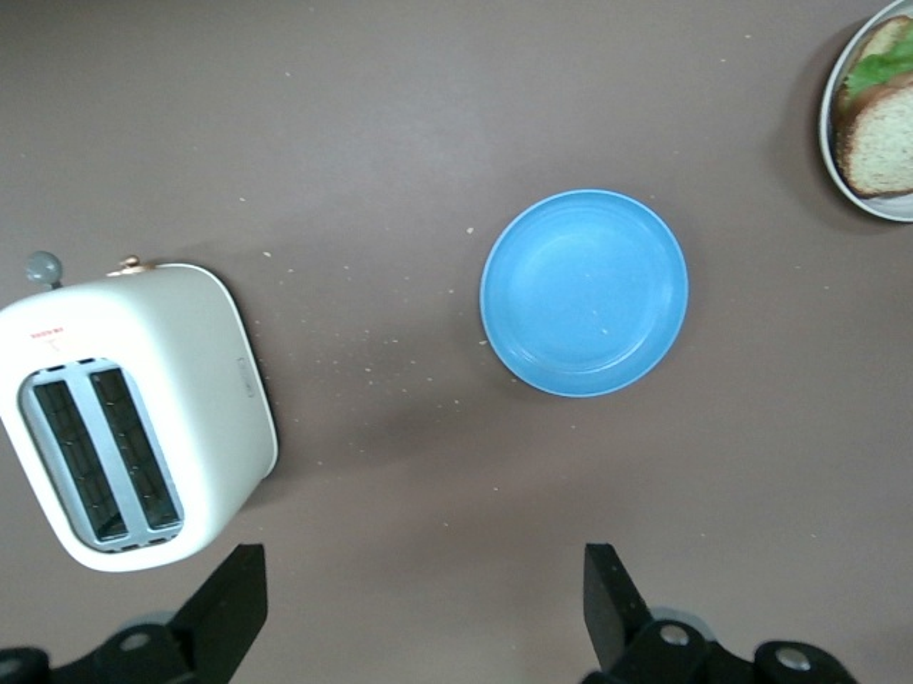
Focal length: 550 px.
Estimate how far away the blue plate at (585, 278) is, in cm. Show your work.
Actual size ≈ 19.9 cm
Opposite edges: (584, 190), (584, 395)
Size in the image = 395 − 190 = 205 px
Distance = focal length × actual size / size in the image = 550 × 19.9 / 205 = 53.4 cm
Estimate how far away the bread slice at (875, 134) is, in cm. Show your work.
Actual size ≈ 9.3 cm
Opposite edges: (875, 93), (875, 195)
Size in the image = 195 − 93 = 102 px
Distance = focal length × actual size / size in the image = 550 × 9.3 / 102 = 50.1 cm
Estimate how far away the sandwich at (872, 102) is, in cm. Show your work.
Actual size ≈ 14.1 cm
Opposite edges: (872, 32), (872, 195)
Size in the image = 195 − 32 = 163 px
Distance = focal length × actual size / size in the image = 550 × 14.1 / 163 = 47.6 cm
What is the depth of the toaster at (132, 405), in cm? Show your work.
Actual size ≈ 21.5 cm
Opposite edges: (94, 282), (181, 557)
Size in the image = √((181 − 94)² + (557 − 282)²) = 288 px
Distance = focal length × actual size / size in the image = 550 × 21.5 / 288 = 41.1 cm
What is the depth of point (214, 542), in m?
0.603
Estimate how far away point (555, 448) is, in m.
0.588
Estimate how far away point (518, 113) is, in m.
0.510
